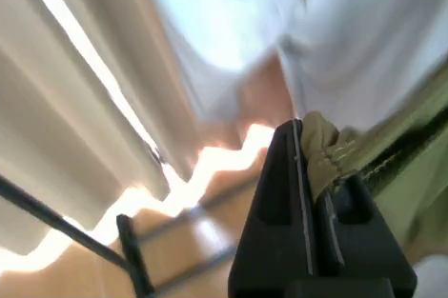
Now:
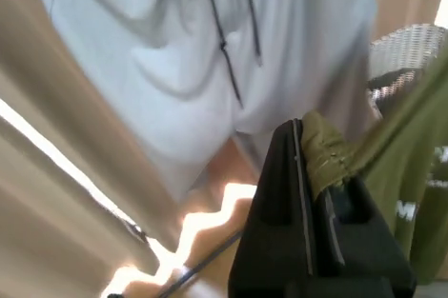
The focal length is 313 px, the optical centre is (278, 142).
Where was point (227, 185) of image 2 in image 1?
[252, 125]
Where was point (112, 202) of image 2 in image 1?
[132, 110]
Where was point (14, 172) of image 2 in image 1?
[33, 47]
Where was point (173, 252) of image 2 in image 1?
[185, 182]
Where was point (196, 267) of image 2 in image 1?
[209, 205]
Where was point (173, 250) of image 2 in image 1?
[186, 180]
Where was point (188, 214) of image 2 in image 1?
[207, 146]
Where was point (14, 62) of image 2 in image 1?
out of view
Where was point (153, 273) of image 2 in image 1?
[162, 199]
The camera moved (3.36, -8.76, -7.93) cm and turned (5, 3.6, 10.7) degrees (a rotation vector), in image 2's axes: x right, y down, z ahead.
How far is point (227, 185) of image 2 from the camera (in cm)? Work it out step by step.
Match in image 1: (252, 125)
Lens distortion: small
With the camera's turn undone = (252, 125) rotated by (-5, -3.6, -10.7) degrees = (232, 159)
Parallax in y = 159 - 185 = -26 px
Pixels from centre = 159 - 142 = 17 px
Depth = (focal length · move down - pixels from centre · move ahead) / parallax = (313 · (-8.76) - 17 · (-7.93)) / (-26) = (-2741.88 - (-134.81)) / (-26) = -2607.07 / (-26) = 100.3 cm
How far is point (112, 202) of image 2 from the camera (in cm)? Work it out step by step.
Match in image 1: (132, 110)
Lens distortion: small
With the camera's turn undone = (132, 110) rotated by (-5, -3.6, -10.7) degrees = (107, 167)
Parallax in y = 167 - 202 = -35 px
Pixels from centre = 167 - 142 = 25 px
Depth = (focal length · move down - pixels from centre · move ahead) / parallax = (313 · (-8.76) - 25 · (-7.93)) / (-35) = (-2741.88 - (-198.25)) / (-35) = -2543.63 / (-35) = 72.7 cm
